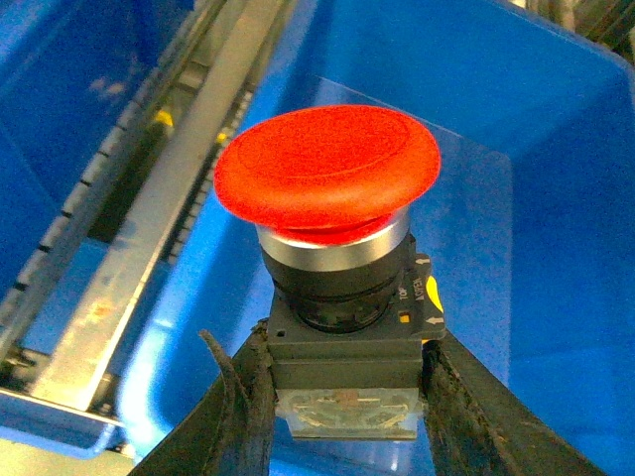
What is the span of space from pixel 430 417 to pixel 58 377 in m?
0.278

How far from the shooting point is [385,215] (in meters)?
0.068

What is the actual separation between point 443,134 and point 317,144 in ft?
1.553

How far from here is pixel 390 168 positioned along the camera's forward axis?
0.208 ft

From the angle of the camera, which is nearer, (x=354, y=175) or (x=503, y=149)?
(x=354, y=175)

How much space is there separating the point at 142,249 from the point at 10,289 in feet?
0.320

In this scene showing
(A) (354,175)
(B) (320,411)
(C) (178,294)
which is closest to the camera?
(A) (354,175)

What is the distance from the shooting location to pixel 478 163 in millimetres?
498

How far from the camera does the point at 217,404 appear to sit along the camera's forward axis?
0.070 metres

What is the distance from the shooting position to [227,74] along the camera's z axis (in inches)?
17.89

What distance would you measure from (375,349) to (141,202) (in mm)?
330

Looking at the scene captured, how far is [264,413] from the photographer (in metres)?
0.075

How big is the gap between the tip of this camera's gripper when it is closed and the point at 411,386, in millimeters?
22

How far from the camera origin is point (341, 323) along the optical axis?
0.258 ft

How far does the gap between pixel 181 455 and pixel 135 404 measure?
0.108 meters

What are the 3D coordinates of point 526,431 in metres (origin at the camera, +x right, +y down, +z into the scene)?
(0.033, 0.030, 0.063)

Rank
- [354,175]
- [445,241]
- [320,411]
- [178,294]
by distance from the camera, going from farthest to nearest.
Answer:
[445,241] > [178,294] > [320,411] > [354,175]

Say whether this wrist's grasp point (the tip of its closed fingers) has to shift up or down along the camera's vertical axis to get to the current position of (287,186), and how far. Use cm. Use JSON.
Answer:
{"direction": "up", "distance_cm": 3.1}

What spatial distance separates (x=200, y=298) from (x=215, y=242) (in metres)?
0.028

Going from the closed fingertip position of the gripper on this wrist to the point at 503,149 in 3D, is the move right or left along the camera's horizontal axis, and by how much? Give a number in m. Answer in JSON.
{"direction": "right", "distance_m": 0.231}

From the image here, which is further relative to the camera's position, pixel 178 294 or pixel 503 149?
pixel 503 149

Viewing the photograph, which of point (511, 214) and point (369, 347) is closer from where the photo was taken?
point (369, 347)

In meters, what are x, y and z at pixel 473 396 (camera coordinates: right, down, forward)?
(0.027, 0.027, 0.069)

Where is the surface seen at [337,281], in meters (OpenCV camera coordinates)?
(0.004, 0.007, 0.071)

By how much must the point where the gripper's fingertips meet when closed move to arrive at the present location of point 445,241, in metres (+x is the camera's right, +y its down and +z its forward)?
(0.133, -0.024, 0.334)

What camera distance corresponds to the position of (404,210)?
0.232ft

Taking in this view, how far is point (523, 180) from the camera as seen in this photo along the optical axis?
480mm
